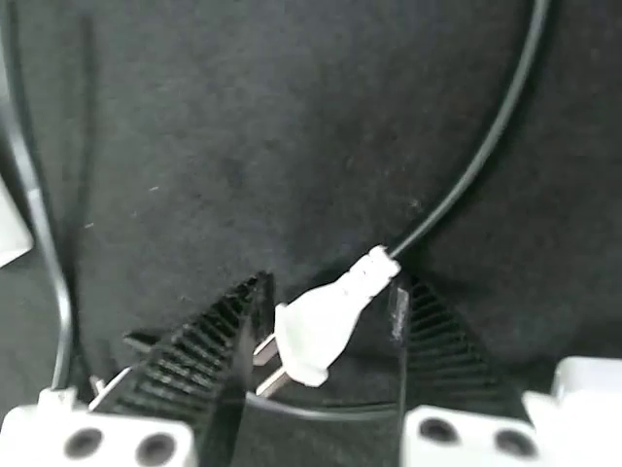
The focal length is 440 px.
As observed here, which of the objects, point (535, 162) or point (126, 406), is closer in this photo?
point (126, 406)

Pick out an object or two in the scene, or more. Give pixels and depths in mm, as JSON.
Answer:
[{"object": "corded plug", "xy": [321, 329], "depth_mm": 120}, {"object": "desk", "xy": [243, 117], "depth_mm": 124}]

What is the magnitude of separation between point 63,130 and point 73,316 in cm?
7.1

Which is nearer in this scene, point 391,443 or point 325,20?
point 325,20

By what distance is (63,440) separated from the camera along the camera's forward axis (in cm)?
7.3

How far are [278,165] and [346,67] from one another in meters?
0.032

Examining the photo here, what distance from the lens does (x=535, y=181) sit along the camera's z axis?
105 mm

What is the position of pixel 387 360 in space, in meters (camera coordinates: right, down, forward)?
(0.024, 0.040, 0.131)

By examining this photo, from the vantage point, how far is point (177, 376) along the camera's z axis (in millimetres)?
91

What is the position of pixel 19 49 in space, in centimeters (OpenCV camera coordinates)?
(-9.2, -5.8, 14.3)

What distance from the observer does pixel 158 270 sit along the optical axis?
15.0cm

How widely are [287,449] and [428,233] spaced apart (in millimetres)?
93

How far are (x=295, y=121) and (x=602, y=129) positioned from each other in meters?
0.072

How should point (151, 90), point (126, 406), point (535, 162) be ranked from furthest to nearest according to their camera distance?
1. point (151, 90)
2. point (535, 162)
3. point (126, 406)

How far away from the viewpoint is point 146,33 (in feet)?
0.415

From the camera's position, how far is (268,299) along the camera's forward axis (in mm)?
131

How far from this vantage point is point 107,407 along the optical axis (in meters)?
0.083

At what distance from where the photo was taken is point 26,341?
18.4cm
